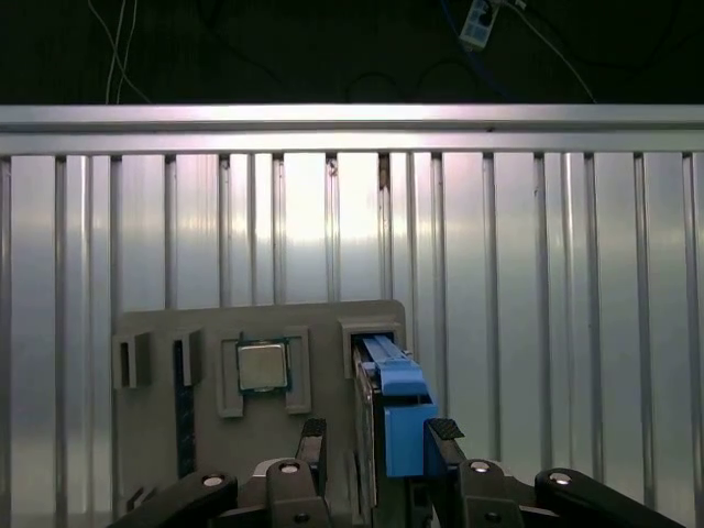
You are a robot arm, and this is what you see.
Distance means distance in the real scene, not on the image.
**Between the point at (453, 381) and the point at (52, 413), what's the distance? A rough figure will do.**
0.30 m

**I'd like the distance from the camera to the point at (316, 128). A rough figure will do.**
0.33 m

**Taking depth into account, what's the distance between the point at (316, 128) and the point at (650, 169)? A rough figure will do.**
0.26 m

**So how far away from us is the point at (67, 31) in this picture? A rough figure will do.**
1.15 m

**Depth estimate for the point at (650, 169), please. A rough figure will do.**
0.34 m

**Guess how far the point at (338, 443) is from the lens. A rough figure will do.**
0.31 m

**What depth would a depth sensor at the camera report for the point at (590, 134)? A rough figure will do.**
0.34 m

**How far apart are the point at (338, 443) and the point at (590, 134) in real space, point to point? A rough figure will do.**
0.30 m

